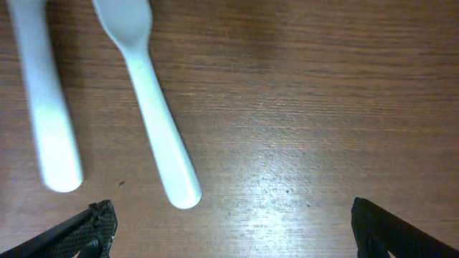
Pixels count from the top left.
the pale plastic spoon seen at (56, 149) along-axis offset from the gripper tips - 4.3 centimeters
pre-approach gripper alignment for the pale plastic spoon seen at (56, 149) - left 9.9 centimeters and up 0.5 centimeters
